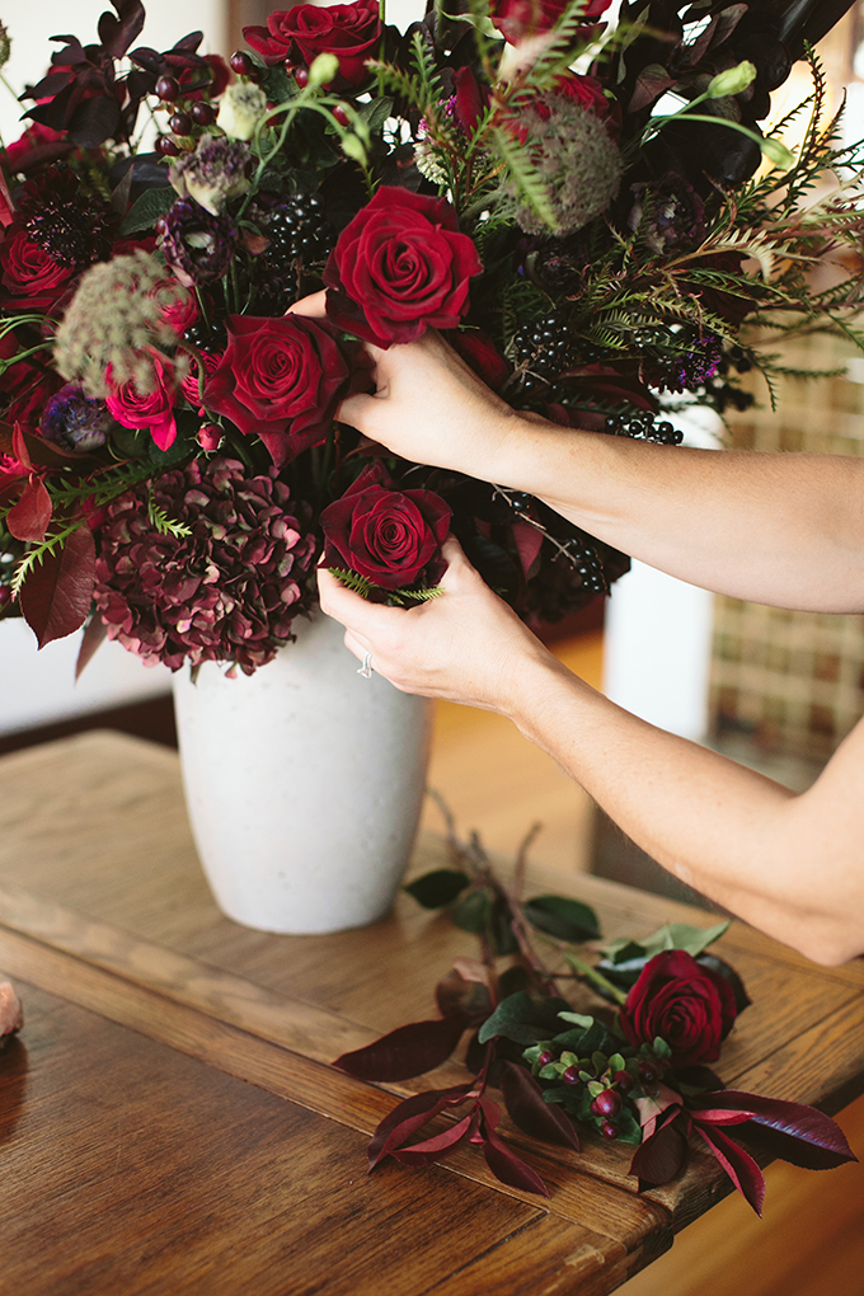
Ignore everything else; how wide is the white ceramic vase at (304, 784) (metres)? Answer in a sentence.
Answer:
The real-world width of the white ceramic vase at (304, 784) is close to 0.184 metres.
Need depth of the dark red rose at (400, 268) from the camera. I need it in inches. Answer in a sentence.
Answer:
Seen from the camera, the dark red rose at (400, 268) lies at a depth of 41.5 inches.
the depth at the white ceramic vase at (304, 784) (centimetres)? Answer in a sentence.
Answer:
The depth of the white ceramic vase at (304, 784) is 134.3 centimetres.
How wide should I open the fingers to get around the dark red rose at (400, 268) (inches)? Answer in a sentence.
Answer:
The real-world width of the dark red rose at (400, 268) is close to 3.8 inches.
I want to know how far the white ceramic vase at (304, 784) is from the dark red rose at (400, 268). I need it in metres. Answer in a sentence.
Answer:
Taking depth into account, the white ceramic vase at (304, 784) and the dark red rose at (400, 268) are 0.446 metres apart.
